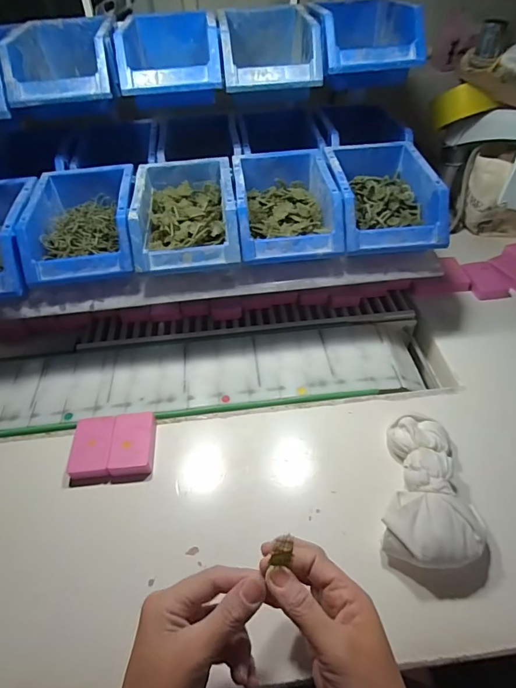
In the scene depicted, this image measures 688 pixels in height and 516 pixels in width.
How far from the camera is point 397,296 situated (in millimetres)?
624

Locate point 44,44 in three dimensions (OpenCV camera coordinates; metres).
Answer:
(-0.299, -0.420, 0.561)

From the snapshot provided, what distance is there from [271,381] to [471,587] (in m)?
0.286

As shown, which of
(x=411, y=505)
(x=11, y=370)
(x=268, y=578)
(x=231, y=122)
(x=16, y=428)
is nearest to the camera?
(x=268, y=578)

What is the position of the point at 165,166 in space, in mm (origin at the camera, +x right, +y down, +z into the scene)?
(-125, -239, 538)

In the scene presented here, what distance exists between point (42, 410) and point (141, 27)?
1.780 ft

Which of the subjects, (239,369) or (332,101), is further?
(332,101)

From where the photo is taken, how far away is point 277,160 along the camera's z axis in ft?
1.840

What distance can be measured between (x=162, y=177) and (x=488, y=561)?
57.5 cm

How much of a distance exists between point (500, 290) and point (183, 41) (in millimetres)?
601

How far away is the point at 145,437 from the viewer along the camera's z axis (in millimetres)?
454

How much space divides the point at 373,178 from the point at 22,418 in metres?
0.551

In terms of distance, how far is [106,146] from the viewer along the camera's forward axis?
730 millimetres

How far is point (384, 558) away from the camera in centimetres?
37.9

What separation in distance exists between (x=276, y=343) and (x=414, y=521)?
27.8cm

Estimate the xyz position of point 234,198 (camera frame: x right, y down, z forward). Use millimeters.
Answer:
(-28, -171, 470)

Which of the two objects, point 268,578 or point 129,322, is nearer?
point 268,578

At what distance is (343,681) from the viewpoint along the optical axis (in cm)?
22.8

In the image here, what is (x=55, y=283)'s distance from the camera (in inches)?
18.44

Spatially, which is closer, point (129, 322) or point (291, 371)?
point (291, 371)

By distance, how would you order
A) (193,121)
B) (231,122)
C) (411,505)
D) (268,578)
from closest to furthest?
1. (268,578)
2. (411,505)
3. (231,122)
4. (193,121)

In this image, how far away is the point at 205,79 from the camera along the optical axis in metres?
0.487

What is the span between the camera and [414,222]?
514 mm
